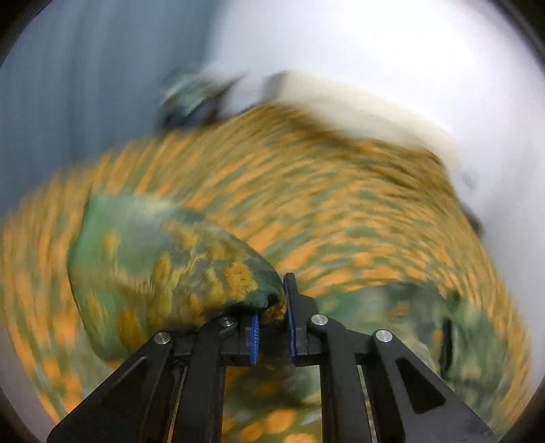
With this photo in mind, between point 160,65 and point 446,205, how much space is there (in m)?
2.232

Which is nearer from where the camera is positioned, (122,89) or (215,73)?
(122,89)

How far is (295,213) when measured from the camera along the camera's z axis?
542 millimetres

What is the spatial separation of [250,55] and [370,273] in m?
1.994

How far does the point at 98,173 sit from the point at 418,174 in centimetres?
166.2

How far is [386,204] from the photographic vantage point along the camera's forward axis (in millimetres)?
745

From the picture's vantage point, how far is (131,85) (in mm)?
959

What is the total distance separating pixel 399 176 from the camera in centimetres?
105.2

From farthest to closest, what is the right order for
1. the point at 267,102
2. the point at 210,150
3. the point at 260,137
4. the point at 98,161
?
the point at 267,102, the point at 260,137, the point at 210,150, the point at 98,161

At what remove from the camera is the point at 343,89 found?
51.12 inches

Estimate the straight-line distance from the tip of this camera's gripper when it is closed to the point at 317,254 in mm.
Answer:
317

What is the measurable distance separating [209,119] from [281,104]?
77.7 centimetres

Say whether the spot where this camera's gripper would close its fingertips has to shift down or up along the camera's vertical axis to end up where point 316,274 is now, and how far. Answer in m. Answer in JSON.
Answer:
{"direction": "down", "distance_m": 0.060}

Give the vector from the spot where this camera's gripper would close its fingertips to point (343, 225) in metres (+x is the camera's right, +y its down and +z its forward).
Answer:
(0.198, -0.033, 0.418)

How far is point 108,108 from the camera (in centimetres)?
90.5

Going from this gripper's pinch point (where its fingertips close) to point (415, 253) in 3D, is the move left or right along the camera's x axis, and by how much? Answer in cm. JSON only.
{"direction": "right", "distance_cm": 44.2}

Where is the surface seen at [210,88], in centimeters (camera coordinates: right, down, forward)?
(-53.3, -121.0, 153.7)

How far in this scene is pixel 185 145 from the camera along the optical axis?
759 mm

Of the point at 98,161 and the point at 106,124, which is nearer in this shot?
the point at 98,161

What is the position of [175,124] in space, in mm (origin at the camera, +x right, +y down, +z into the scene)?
(-768, -815, 1445)

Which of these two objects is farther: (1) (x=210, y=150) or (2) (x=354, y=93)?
(2) (x=354, y=93)

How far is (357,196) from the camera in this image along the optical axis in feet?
2.390

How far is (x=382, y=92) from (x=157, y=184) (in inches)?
65.60

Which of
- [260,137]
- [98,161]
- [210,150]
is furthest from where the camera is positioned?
[260,137]

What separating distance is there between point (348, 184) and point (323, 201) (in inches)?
9.57

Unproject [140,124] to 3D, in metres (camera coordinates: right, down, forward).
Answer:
(-0.947, -0.731, 1.189)

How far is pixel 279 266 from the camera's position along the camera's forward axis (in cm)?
38.1
